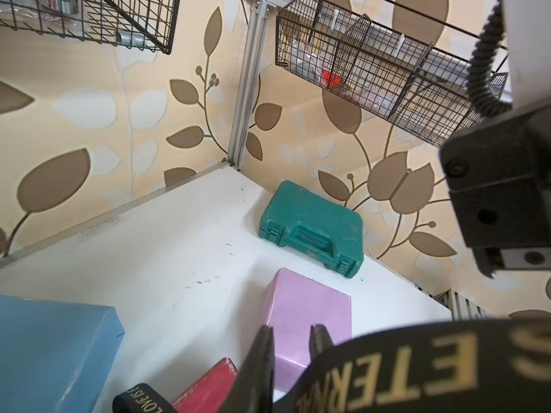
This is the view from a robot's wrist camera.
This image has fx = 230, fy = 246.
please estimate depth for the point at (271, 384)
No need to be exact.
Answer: roughly 0.09 meters
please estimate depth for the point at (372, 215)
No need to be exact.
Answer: roughly 0.62 meters
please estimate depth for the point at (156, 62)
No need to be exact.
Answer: roughly 0.43 meters
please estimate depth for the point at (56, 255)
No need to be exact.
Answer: roughly 0.39 meters
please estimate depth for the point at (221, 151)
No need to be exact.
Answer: roughly 0.72 meters
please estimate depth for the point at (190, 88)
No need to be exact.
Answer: roughly 0.52 meters
